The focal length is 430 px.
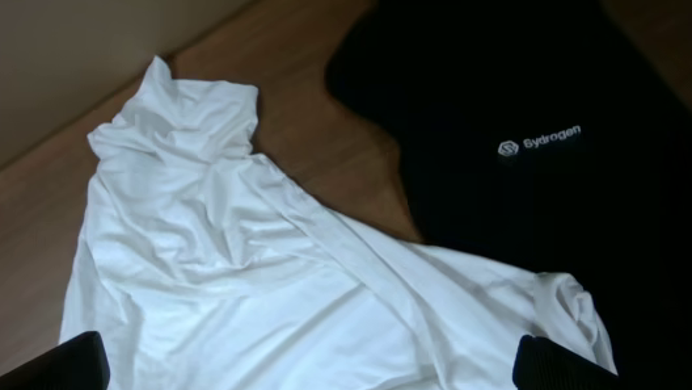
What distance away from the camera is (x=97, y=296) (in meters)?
0.489

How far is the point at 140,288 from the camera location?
18.70 inches

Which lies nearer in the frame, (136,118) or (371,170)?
(371,170)

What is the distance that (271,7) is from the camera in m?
0.527

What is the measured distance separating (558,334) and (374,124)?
277 millimetres

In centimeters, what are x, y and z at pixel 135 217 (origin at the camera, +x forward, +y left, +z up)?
(49.0, 25.0, -2.6)

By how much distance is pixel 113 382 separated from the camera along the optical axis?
484mm

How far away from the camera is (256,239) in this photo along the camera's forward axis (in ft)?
1.577

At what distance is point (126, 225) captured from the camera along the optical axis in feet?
1.609

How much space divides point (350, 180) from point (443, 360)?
208mm

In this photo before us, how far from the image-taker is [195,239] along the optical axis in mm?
479

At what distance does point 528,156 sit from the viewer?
0.444 meters

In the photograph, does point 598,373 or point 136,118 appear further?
point 136,118

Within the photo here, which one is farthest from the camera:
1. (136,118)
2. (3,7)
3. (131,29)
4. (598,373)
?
(136,118)

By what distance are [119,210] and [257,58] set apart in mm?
247

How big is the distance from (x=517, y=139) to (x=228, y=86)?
1.102 ft

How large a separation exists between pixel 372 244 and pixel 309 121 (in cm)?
16.1

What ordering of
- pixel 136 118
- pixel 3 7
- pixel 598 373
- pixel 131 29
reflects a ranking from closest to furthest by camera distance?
pixel 598 373 → pixel 3 7 → pixel 131 29 → pixel 136 118

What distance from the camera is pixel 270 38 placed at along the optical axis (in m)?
0.521

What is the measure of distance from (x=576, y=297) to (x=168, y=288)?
1.369 feet

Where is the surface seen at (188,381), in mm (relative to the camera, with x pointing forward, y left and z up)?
(470, 180, -212)

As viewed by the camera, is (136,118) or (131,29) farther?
(136,118)

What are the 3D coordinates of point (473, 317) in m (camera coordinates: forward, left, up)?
(0.420, -0.124, -0.118)
